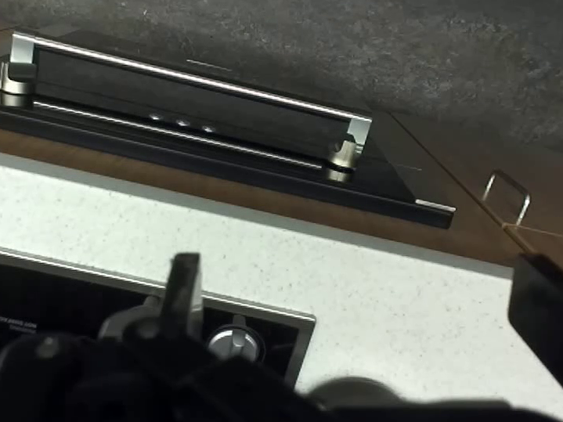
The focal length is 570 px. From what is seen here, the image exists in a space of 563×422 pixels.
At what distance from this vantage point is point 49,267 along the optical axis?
1.493ft

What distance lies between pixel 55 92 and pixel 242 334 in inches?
14.65

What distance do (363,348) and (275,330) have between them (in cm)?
7.8

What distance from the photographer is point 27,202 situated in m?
0.438

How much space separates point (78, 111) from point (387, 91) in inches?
31.13

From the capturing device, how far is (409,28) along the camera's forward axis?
3.952 feet

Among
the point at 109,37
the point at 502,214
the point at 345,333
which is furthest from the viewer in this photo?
the point at 109,37

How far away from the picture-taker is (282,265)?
464 millimetres

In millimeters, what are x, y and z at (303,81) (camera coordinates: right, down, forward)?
(46, -281, 1240)

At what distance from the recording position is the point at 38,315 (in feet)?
1.548

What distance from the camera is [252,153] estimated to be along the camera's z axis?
632mm

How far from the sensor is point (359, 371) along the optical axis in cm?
50.3

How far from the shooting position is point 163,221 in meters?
0.448

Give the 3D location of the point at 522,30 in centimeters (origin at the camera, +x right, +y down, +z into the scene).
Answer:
(49.3, -37.2, 121.0)

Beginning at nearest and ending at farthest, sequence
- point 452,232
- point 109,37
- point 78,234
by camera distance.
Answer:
point 78,234 < point 452,232 < point 109,37

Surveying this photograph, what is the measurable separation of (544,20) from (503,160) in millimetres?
397

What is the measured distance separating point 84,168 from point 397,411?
0.479m

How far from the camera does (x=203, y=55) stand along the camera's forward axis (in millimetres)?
1216

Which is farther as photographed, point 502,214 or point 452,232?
point 502,214

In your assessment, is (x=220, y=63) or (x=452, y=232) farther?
(x=220, y=63)

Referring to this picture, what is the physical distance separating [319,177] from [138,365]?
0.517m

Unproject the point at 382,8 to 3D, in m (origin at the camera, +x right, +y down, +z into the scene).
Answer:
(0.206, -0.417, 1.189)

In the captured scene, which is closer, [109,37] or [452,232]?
[452,232]
